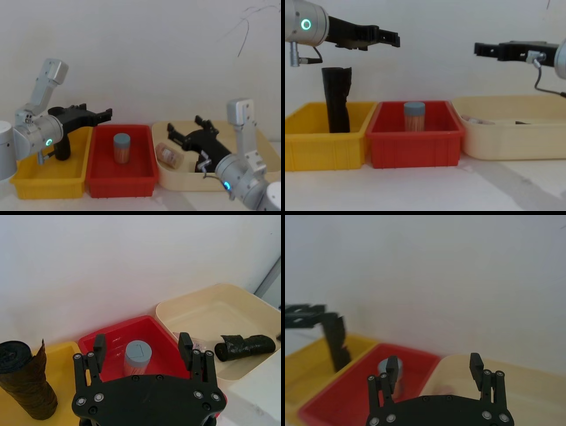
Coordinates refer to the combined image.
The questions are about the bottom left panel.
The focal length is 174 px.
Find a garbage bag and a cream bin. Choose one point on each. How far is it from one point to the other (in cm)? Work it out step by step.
Garbage bag: pixel (245, 347), depth ≈ 44.9 cm
Cream bin: pixel (206, 310), depth ≈ 60.9 cm
Offset across the image ≈ 11.4 cm
Depth offset = 60.9 - 44.9 = 16.0 cm
Distance = √(offset across the image² + depth offset²) = √(11.4² + 16.0²) = 19.6 cm
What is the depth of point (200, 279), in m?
0.517
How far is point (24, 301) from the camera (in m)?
0.263
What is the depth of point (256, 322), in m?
0.576
